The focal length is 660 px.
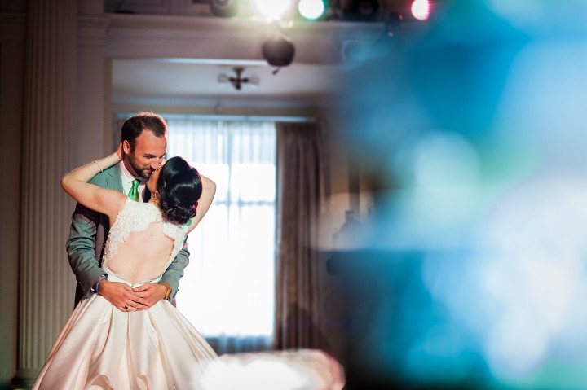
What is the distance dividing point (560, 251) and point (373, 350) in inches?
94.5

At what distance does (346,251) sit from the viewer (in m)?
7.09

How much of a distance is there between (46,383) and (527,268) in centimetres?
326

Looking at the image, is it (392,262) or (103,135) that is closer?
(103,135)

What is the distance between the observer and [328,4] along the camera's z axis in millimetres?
5395

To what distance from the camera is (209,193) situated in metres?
2.30

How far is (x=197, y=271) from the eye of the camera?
7.74 meters

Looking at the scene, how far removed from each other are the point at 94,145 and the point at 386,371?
3113 mm

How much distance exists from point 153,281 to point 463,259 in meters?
3.18

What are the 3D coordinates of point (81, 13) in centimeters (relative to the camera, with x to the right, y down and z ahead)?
(-156, -134, 489)

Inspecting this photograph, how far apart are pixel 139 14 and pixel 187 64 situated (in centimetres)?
121

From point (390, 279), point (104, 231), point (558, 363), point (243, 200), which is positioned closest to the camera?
point (104, 231)

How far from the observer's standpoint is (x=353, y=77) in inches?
267

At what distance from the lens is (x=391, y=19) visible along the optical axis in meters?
5.20

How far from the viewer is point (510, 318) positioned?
447 cm

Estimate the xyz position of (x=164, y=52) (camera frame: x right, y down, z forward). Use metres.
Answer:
(-1.03, -1.13, 5.27)

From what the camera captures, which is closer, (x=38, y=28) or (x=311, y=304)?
(x=38, y=28)

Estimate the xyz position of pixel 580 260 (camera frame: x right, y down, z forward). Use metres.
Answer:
(1.74, 0.40, 4.03)

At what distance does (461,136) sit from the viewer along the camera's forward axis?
496 centimetres

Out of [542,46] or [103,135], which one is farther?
[103,135]

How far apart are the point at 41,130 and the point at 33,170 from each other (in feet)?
0.94

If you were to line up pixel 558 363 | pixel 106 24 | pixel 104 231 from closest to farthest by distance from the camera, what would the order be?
pixel 104 231 < pixel 558 363 < pixel 106 24

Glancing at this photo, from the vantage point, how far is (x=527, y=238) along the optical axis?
4344mm
